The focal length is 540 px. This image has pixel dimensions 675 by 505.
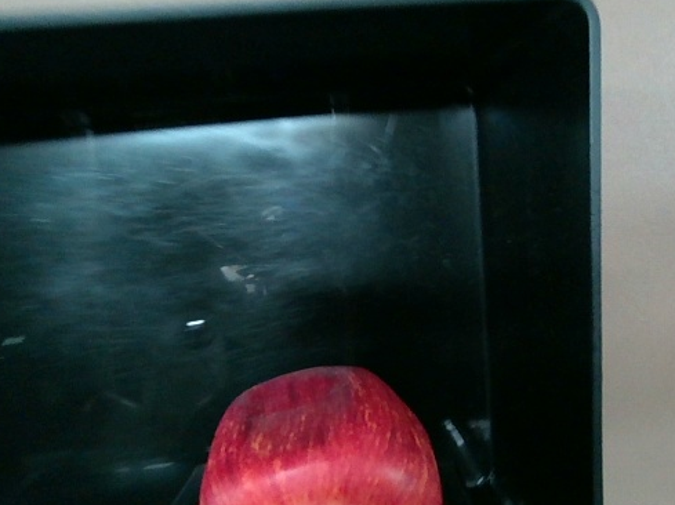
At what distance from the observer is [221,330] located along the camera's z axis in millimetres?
273

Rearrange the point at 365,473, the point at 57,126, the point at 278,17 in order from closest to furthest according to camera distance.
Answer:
the point at 365,473, the point at 278,17, the point at 57,126

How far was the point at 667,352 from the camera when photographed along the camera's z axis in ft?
0.953

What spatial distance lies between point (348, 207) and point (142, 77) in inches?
4.24

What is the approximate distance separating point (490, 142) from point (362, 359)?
127mm

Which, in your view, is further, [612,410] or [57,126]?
[612,410]

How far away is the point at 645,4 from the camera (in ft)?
0.877

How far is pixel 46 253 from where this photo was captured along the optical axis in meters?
0.262

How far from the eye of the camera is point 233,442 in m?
0.128

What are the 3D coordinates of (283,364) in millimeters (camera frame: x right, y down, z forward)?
(-28, 59, 278)

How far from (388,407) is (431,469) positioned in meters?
0.019

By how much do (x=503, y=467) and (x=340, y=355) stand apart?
0.354 feet

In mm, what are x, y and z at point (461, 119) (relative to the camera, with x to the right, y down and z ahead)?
(62, -66, 269)

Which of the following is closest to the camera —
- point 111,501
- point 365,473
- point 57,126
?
point 365,473

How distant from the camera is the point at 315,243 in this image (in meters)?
0.271

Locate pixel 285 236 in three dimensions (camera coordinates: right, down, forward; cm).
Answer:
(-2.6, -0.8, 27.0)

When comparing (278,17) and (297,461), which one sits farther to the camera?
(278,17)

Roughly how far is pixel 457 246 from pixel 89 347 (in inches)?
7.62

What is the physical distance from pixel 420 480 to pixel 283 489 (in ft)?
0.105

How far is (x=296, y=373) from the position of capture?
156 mm

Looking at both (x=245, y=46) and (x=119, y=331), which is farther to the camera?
(x=119, y=331)

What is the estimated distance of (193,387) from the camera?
276 millimetres

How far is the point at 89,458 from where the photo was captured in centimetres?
27.6
